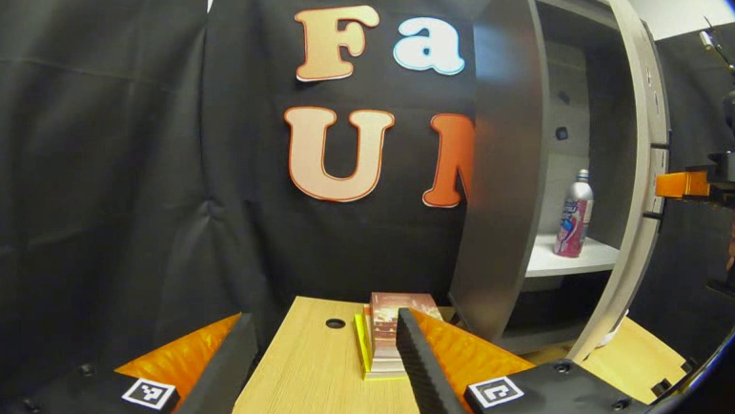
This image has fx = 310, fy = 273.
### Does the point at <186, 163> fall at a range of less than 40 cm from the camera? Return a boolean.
False

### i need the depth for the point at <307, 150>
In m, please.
About 0.935 m

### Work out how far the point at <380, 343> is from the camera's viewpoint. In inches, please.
About 23.3 in

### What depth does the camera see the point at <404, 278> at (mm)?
About 1025 mm

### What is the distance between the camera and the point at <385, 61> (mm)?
About 891 mm

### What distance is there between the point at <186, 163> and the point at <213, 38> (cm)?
About 51.4 cm

